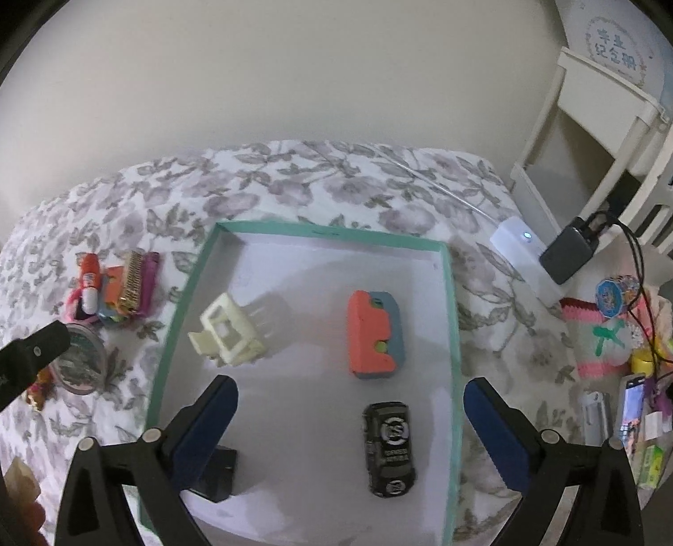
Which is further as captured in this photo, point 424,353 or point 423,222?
point 423,222

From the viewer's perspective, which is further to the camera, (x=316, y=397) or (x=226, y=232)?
(x=226, y=232)

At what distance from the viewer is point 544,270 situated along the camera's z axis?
23.4 centimetres

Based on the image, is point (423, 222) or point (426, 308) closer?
point (426, 308)

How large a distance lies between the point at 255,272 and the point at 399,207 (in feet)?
0.575

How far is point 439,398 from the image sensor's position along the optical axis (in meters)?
0.187

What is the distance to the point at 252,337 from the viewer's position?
182 millimetres

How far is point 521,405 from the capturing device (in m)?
0.180

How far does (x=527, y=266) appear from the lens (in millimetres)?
250

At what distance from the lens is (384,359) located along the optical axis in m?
0.185

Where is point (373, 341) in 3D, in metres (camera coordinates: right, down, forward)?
(0.027, 0.049, 0.193)

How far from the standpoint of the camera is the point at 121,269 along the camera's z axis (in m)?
0.232

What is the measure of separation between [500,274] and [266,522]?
0.320m

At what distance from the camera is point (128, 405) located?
17.1 centimetres

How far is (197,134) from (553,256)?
0.537 m

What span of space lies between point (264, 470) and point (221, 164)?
1.267 ft

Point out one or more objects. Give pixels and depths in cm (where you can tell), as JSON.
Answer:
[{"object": "white shelf", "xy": [610, 139]}, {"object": "white power strip", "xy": [520, 256], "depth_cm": 25.6}, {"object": "dark adapter", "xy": [566, 256], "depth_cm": 20.2}, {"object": "black toy car", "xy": [387, 447], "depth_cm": 14.4}, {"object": "cream hair clip", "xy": [228, 336], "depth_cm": 19.0}, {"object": "black plug", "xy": [214, 473], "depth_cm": 12.6}]

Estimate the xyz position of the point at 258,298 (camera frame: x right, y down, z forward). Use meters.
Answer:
(-0.069, 0.022, 0.234)
